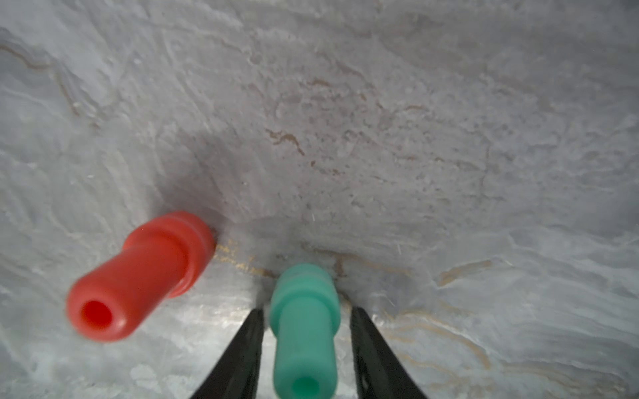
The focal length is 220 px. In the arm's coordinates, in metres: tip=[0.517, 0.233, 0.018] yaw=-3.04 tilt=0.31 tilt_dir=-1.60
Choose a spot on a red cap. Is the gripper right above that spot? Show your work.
Red cap: at (162, 259)
Spot straight below the gripper: (311, 316)
Offset right in the picture ≈ -0.045 m
Offset up in the picture ≈ 0.037 m
Picture right, in the arm's axes = (cos(yaw), sin(yaw)) = (cos(-3.04), sin(-3.04)) = (-0.995, -0.101)
Picture up, in the arm's axes = (-sin(yaw), cos(yaw)) = (0.101, -0.995)
Move = offset right * picture right + offset up * picture up = -0.045 * (-0.995, -0.101) + 0.037 * (0.101, -0.995) = (0.049, -0.032) m
New position = tip + move = (0.517, 0.233) + (0.049, -0.032) = (0.566, 0.201) m
Length of the move = sqrt(0.049^2 + (-0.032)^2) = 0.059 m
Lined up (within 0.02 m)? 0.059 >= 0.02, so no
